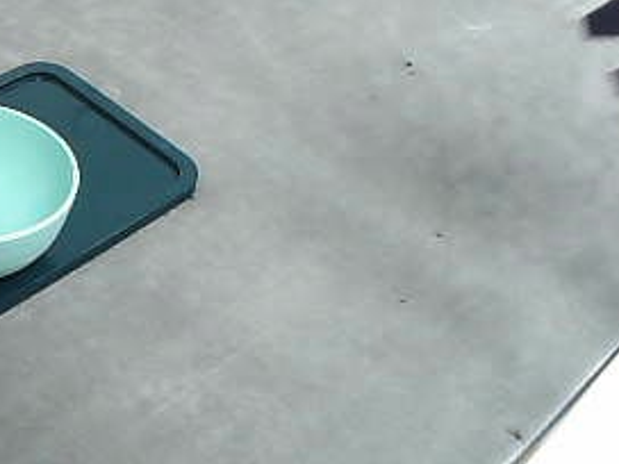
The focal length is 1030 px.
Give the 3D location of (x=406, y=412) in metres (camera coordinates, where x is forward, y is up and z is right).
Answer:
(0.576, -0.100, 0.053)

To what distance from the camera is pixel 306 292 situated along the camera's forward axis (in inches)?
24.77

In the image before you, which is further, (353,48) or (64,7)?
(353,48)

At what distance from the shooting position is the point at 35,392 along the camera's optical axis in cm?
52.3

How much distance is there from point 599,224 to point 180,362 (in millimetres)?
333

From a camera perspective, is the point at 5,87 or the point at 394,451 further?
the point at 5,87

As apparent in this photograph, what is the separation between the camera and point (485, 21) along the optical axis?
36.38 inches

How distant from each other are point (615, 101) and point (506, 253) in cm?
23.8

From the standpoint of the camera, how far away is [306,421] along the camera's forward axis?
0.554 metres

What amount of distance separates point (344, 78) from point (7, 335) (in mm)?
367

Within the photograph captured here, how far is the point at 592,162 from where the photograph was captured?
0.801 m

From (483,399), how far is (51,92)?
354 mm

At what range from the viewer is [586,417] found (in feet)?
1.996

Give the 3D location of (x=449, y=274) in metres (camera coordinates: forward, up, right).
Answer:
(0.673, -0.027, 0.088)

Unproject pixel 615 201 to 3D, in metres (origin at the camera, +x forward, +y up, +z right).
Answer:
(0.773, 0.020, 0.213)

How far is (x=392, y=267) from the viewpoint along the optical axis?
0.664 meters

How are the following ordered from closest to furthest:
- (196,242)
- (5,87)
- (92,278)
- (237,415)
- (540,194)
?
(237,415) < (92,278) < (196,242) < (5,87) < (540,194)

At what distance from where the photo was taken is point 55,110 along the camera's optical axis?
2.286ft

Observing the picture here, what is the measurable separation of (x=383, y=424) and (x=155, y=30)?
1.262ft

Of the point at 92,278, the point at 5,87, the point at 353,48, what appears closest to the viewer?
the point at 92,278

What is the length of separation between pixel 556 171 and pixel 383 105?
132mm

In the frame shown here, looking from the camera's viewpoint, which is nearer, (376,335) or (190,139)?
(376,335)

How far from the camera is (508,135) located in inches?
31.67
